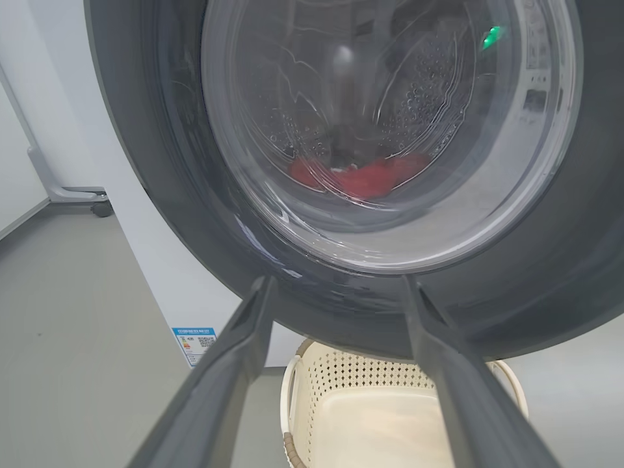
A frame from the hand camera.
Please report the distance between the lens and the spot at pixel 345,218. [inches] 14.9 inches
Say the depth of the white washing machine at pixel 138,214. [inches] 14.4 inches
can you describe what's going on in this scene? a gripper is held in front of a white front-loading washer with its round dark-rimmed door closed. something red is visible through the wet glass, and a cream basket sits on the grey floor below.
Tell me which of the spot at pixel 108,409 and the spot at pixel 88,247 sits nearer to the lens. The spot at pixel 108,409
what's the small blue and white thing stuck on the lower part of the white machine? a label with a qr code
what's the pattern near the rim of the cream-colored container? it has rows of small holes punched through it.
